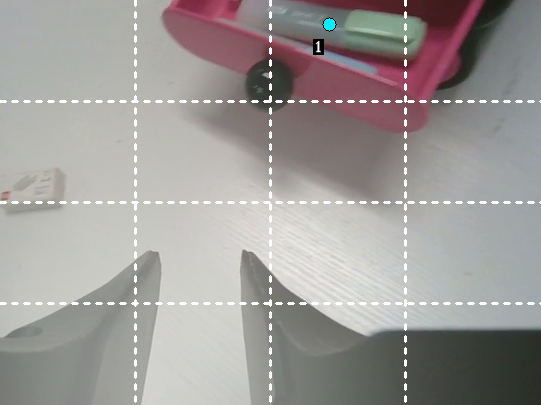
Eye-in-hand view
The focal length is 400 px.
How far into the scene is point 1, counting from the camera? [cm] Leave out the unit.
24.5

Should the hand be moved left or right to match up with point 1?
right

